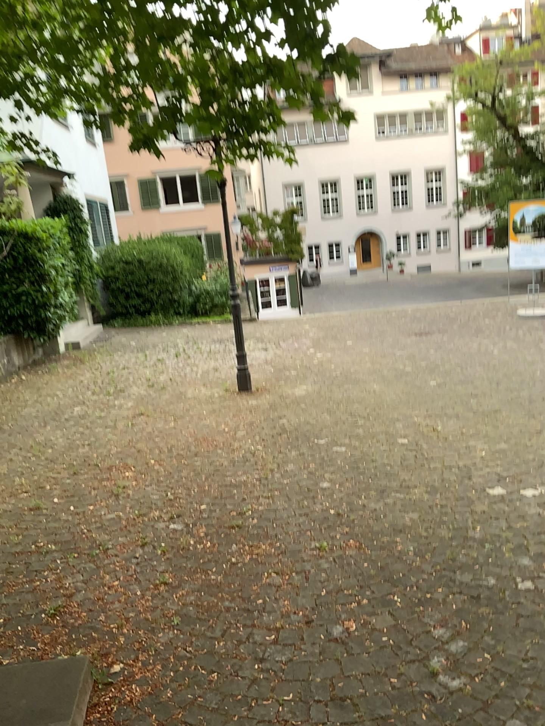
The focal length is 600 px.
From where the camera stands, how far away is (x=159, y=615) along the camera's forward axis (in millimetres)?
2713

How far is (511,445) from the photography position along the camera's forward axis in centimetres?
455

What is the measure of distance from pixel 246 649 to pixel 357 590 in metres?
0.61

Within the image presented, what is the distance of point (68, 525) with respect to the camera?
12.5 ft

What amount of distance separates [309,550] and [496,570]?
0.93 metres

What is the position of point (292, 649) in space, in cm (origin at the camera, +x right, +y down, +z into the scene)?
(7, 114, 239)

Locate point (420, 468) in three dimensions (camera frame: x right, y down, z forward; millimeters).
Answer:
(1032, 755, 4262)

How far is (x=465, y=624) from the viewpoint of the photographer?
245cm

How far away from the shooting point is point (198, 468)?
4660 mm

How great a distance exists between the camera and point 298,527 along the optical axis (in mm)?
3490

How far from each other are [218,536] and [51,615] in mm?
990

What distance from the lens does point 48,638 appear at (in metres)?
2.64

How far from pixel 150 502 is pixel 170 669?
1.79 meters

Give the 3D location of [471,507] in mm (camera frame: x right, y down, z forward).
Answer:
(1150, 855, 3521)

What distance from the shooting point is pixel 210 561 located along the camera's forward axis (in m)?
3.17

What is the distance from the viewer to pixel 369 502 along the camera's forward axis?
12.3ft
